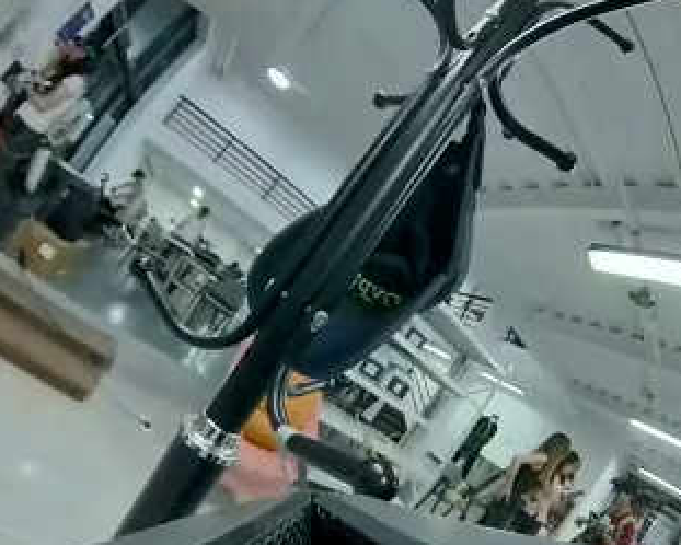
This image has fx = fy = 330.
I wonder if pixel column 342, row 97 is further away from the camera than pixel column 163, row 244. no
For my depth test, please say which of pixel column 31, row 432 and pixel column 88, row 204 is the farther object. I think pixel column 88, row 204.
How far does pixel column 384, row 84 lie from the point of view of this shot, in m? About 2.36 meters.
